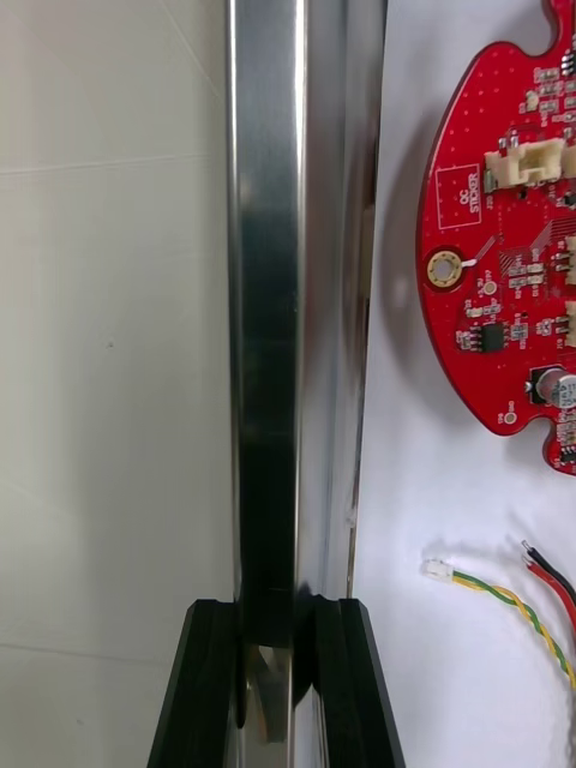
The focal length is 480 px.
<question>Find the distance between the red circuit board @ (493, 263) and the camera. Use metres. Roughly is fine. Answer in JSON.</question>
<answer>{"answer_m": 0.08}</answer>
